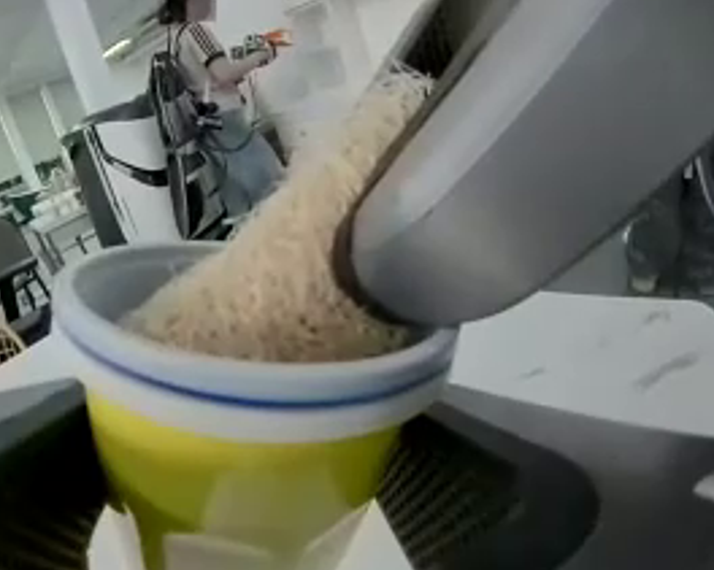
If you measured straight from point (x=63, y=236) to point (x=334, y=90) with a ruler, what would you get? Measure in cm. It's about 210.2cm.
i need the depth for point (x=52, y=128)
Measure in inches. Estimated at 150.4in.
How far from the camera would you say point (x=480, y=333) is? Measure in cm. It's roughly 37.5cm from the lens.
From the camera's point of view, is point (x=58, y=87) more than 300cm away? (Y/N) Y
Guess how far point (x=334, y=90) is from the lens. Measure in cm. I'd say 212.3cm.
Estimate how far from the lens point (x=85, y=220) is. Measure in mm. 2373mm.
